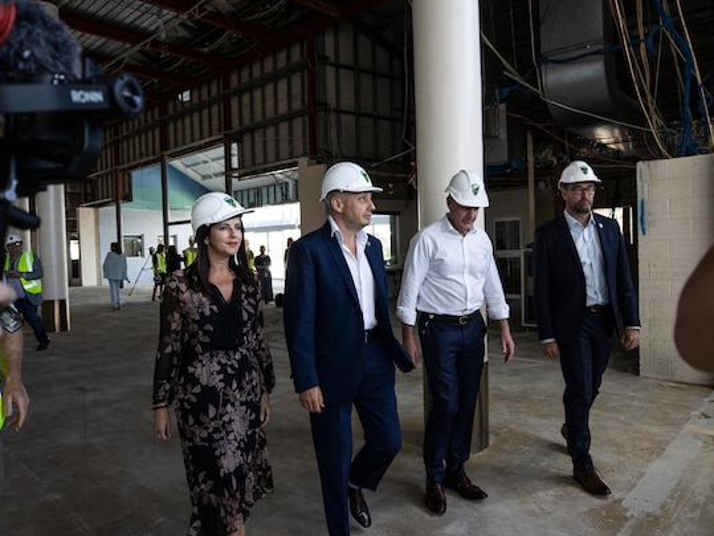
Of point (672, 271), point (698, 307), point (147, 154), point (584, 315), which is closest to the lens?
point (698, 307)

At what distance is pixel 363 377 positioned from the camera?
2.69 m

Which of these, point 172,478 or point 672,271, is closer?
point 172,478

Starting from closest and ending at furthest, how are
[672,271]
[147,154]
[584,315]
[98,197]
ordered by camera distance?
1. [584,315]
2. [672,271]
3. [147,154]
4. [98,197]

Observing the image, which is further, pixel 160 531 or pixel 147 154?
pixel 147 154

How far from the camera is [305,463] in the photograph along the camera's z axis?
371 centimetres

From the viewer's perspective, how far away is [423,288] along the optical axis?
3.26 meters

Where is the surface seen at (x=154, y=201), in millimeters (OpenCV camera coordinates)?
(-8756, -2931, 24610)

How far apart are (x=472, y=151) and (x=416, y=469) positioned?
2099mm

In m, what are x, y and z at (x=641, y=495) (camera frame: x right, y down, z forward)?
(1.58, 1.26, 2.96)

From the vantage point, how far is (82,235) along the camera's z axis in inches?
925

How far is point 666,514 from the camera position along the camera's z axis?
2.74 metres

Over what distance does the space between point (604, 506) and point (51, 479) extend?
336cm

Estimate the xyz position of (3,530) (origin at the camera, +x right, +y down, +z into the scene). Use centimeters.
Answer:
(-184, 137, 303)

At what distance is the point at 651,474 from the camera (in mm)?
3207

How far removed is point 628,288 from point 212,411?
2.54 m

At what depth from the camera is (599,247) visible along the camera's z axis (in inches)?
132

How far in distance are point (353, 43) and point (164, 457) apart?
37.0 ft

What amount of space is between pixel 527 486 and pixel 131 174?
21118 millimetres

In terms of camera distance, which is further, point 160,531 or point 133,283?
point 133,283

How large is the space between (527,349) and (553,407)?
2.62 metres

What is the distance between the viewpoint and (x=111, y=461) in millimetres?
3927

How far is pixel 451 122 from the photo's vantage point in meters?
3.60
